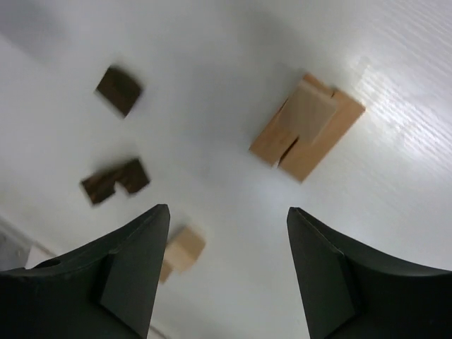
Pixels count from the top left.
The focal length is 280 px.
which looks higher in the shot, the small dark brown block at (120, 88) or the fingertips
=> In the shot, the small dark brown block at (120, 88) appears higher than the fingertips.
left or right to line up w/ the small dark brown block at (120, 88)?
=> Left, judging by the image.
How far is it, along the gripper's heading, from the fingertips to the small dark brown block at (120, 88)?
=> Roughly 13.1 centimeters ahead of the tips.
